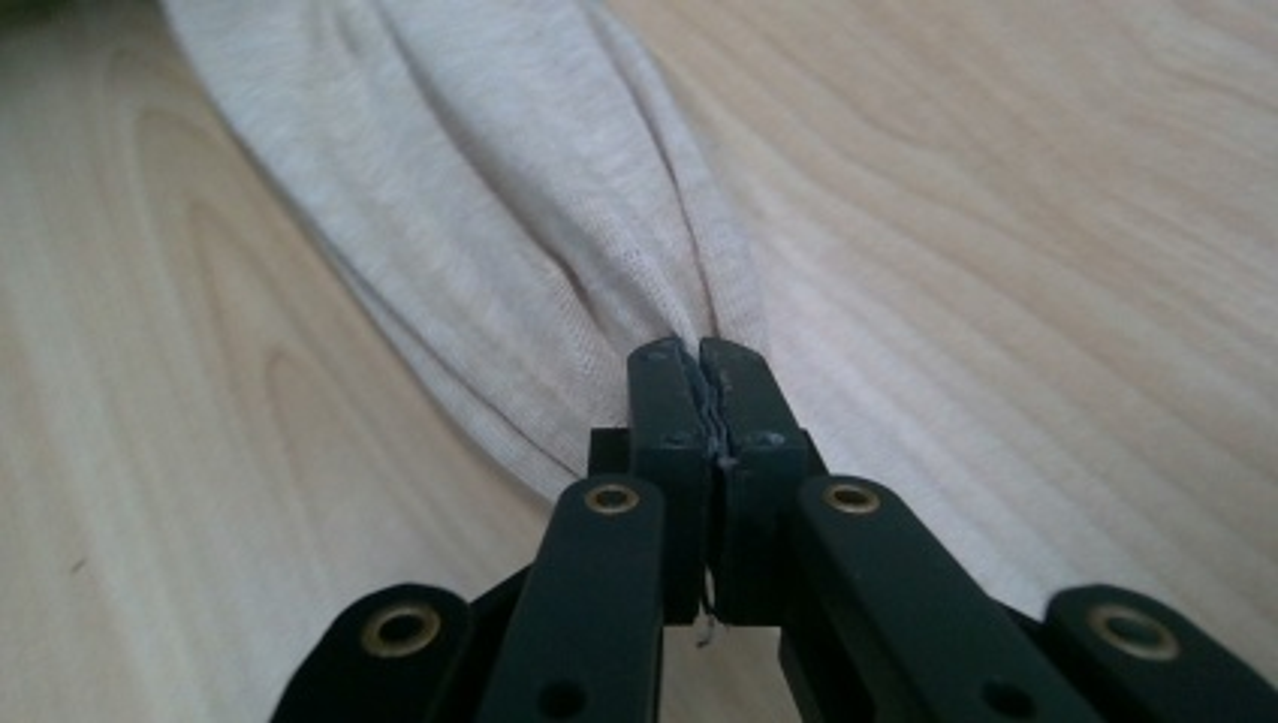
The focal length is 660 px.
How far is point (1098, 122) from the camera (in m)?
0.129
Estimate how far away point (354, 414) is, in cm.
12.6
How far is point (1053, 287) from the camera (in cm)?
11.7
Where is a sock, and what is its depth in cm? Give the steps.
Pixel: (498, 197)
Edges: (347, 266), (641, 45)
Apparent span = √((641 − 347)² + (266 − 45)²) = 368 px
Real span ≈ 7.3 cm
Distance = focal length × real span / apparent span = 660 × 7.3 / 368 = 13.1 cm
